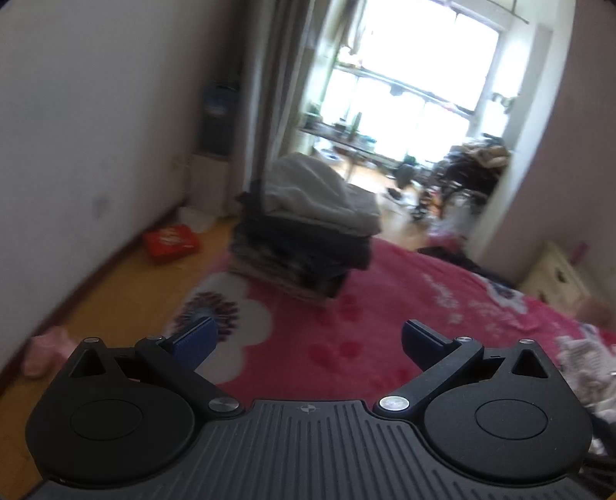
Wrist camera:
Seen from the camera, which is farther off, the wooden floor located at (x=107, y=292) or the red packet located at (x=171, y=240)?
red packet
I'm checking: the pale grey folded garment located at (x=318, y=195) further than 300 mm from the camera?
Yep
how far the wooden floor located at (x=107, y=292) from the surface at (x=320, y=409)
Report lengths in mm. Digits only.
1193
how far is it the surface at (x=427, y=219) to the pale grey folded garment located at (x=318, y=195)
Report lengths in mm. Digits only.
1919
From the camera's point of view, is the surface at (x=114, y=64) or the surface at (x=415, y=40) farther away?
surface at (x=415, y=40)
